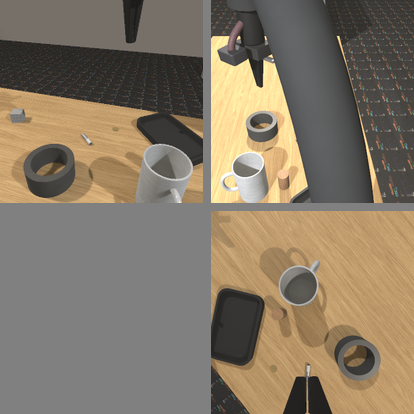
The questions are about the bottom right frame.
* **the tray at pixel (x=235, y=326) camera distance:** 37 centimetres.
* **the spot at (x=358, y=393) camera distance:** 39 centimetres.
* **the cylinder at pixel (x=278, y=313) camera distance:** 32 centimetres.
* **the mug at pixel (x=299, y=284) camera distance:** 37 centimetres.
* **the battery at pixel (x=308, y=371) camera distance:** 38 centimetres.
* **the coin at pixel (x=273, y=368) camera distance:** 38 centimetres.
